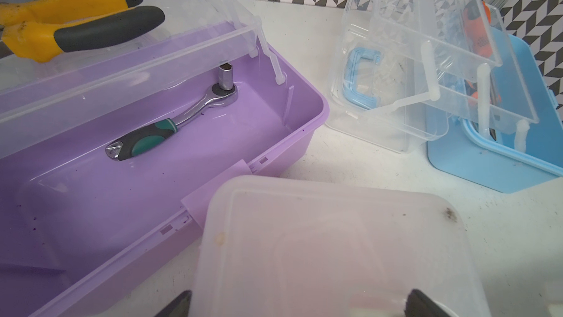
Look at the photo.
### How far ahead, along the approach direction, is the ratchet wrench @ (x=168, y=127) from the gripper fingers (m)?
0.167

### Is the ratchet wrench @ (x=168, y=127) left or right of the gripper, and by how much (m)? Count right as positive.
-0.129

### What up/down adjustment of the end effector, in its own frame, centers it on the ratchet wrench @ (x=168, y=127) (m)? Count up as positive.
0.025

